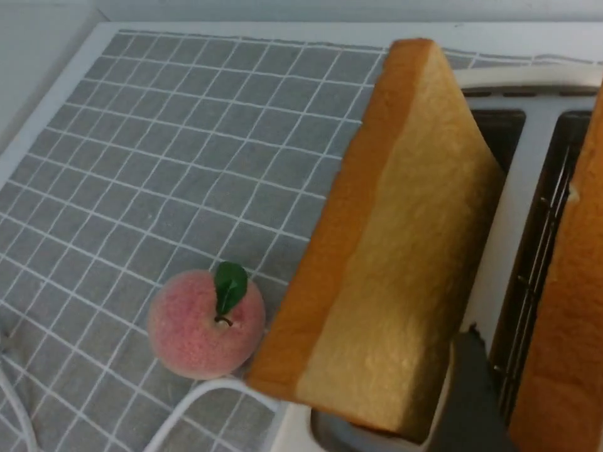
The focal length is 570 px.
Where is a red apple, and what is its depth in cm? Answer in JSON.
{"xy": [203, 341], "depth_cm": 37.5}
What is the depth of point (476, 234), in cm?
20.6
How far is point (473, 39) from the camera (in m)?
0.49
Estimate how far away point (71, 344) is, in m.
0.52
